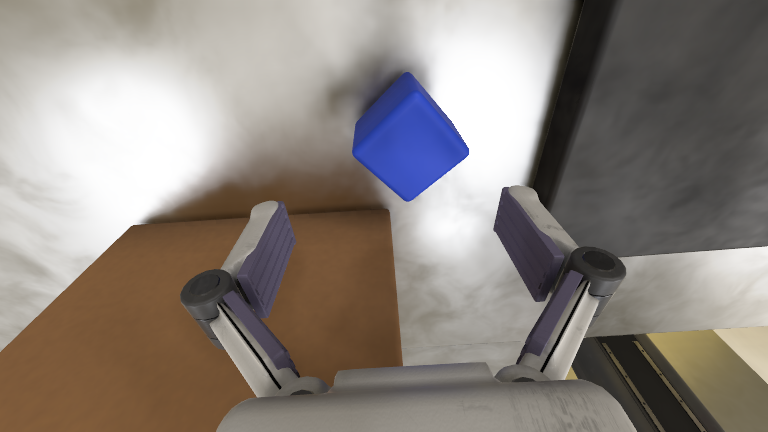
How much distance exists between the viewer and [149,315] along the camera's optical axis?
0.561ft

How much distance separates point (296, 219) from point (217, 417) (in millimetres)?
140

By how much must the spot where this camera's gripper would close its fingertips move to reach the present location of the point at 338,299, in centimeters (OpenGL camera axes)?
(-3.1, -5.0, -3.6)

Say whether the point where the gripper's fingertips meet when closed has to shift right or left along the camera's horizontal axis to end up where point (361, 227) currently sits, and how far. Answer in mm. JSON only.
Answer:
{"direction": "left", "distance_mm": 22}

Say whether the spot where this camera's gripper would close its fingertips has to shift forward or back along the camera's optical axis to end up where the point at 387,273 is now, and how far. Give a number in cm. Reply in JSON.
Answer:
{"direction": "forward", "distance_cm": 5.0}

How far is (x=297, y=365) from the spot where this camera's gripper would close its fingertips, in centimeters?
8.8

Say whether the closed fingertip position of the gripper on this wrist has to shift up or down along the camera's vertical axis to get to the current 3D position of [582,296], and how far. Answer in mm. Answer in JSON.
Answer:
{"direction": "down", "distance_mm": 23}

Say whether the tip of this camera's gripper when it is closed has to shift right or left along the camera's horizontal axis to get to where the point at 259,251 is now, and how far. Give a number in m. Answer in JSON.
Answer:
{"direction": "left", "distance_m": 0.049}

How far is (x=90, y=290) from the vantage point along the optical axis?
0.620 ft

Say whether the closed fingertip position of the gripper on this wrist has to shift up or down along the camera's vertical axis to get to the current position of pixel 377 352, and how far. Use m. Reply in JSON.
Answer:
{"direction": "down", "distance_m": 0.069}

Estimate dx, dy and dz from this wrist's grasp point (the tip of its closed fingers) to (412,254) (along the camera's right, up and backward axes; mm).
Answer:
(23, -38, -144)

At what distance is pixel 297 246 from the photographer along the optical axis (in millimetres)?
212

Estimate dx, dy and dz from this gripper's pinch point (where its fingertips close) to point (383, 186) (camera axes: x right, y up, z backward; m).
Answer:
(-0.005, 0.023, -0.097)

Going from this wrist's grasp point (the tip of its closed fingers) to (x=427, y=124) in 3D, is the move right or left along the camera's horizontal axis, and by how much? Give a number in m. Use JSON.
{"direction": "right", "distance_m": 0.018}

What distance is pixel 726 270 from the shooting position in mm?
312

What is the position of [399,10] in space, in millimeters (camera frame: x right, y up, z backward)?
(9, 116, -163)

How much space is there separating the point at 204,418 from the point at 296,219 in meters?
0.14

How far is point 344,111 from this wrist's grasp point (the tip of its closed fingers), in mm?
97

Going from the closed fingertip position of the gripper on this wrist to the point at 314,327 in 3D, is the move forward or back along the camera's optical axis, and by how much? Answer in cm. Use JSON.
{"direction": "forward", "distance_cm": 2.3}

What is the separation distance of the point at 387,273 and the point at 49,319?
203mm
